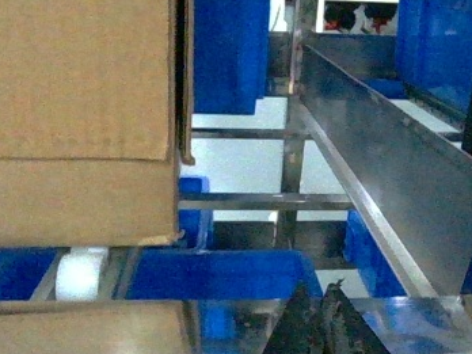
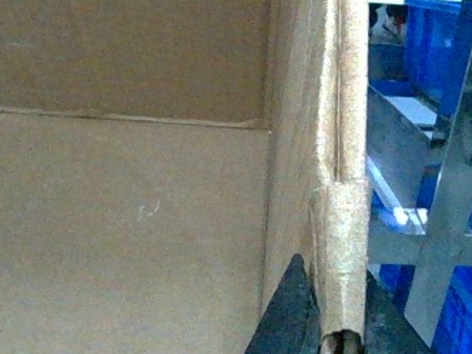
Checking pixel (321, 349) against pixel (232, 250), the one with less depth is pixel (321, 349).
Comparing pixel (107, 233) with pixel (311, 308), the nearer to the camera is pixel (311, 308).
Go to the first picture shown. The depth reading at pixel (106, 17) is 0.249m.
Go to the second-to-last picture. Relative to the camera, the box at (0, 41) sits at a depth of 0.250m.
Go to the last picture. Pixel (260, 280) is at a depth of 0.275m.
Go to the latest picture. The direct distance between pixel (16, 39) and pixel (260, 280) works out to 0.163m.
